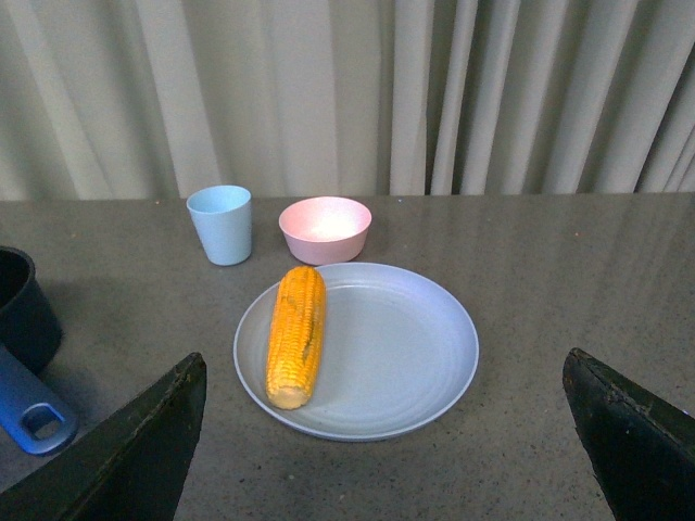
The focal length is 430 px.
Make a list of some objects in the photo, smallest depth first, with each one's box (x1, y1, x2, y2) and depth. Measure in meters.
black pot with blue handle: [0, 246, 78, 456]; 0.263 m
yellow corn cob: [266, 266, 326, 409]; 0.370 m
white plate: [233, 263, 479, 441]; 0.414 m
light blue cup: [187, 186, 252, 266]; 0.494 m
pink bowl: [279, 196, 371, 265]; 0.601 m

